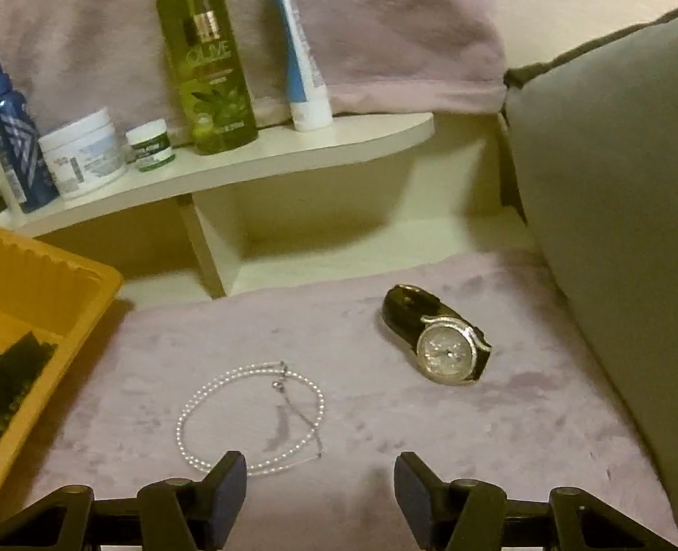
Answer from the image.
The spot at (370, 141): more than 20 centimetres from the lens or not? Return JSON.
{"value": true}
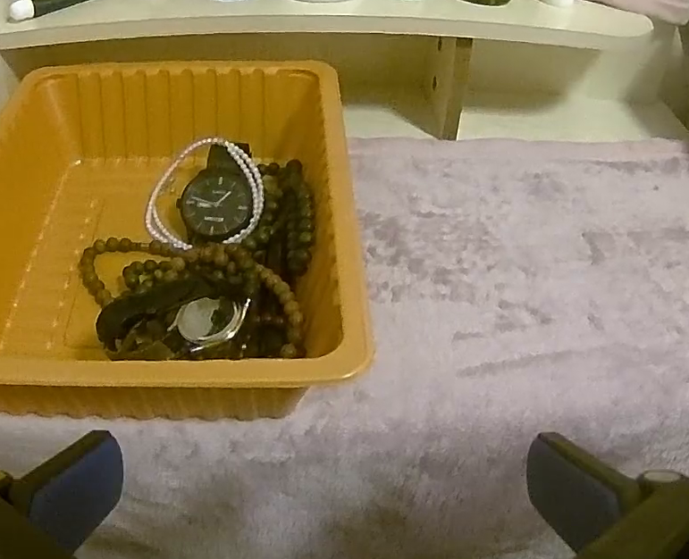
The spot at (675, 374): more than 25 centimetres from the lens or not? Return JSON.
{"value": true}
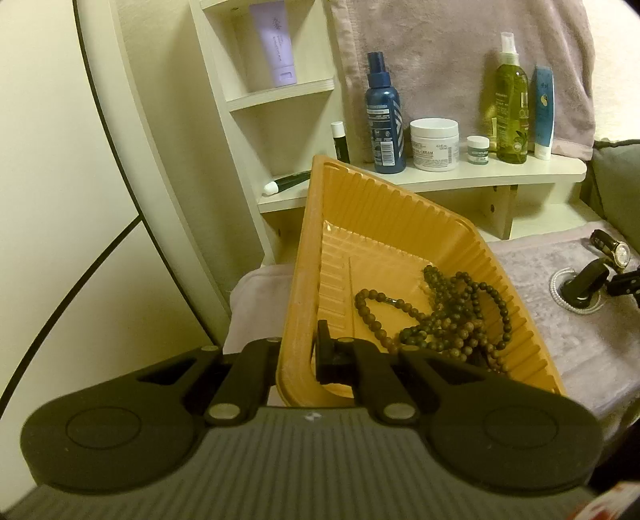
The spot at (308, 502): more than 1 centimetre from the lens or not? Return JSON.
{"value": true}
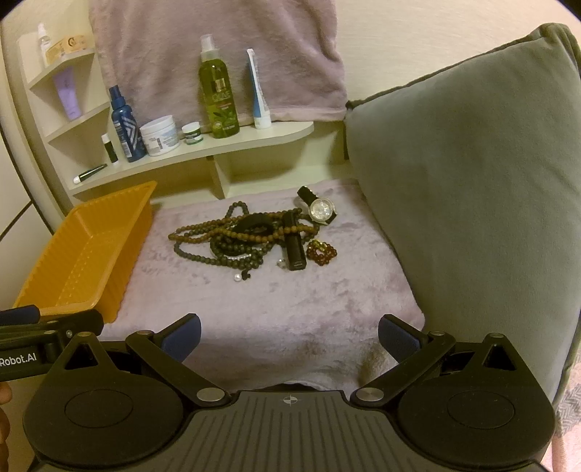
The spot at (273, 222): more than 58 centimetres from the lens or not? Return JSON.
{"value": false}
